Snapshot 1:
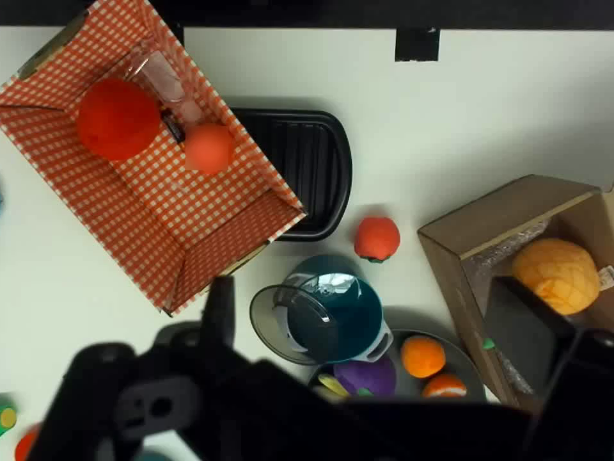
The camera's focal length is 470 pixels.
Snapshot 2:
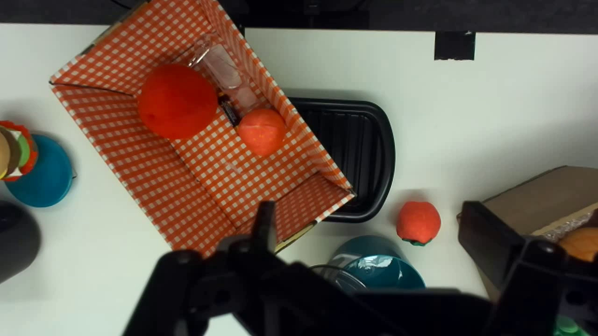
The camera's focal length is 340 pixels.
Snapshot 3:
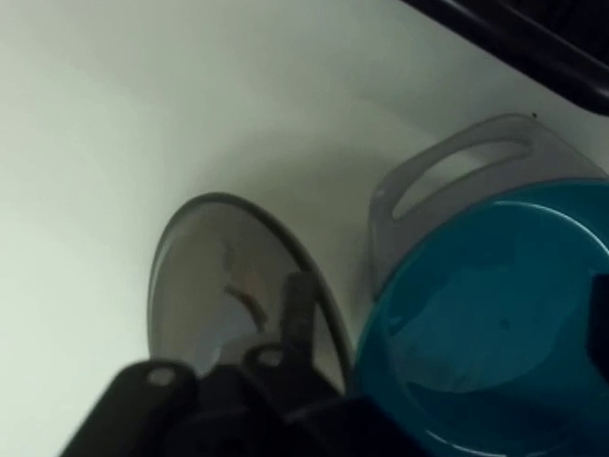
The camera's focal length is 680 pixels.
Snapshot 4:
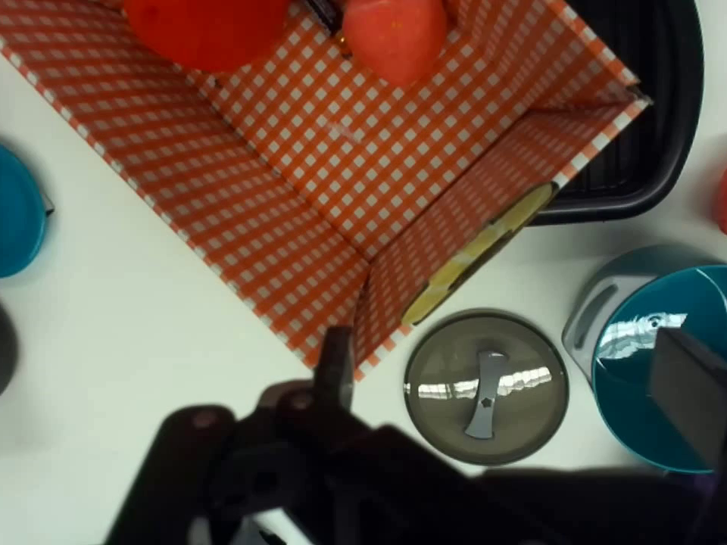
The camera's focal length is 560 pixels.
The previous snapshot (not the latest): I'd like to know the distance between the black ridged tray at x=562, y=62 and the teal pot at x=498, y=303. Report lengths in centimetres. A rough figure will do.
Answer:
9
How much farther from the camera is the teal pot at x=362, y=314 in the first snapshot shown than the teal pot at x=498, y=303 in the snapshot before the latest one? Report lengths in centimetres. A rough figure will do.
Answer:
35
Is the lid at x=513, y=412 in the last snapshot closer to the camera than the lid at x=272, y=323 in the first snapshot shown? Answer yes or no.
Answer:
Yes.
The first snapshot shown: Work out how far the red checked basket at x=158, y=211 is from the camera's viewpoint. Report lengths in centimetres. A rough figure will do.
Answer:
53
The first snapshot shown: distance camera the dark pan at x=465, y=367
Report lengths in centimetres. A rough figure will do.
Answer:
62
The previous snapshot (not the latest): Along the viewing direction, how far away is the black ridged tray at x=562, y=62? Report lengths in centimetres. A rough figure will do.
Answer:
21
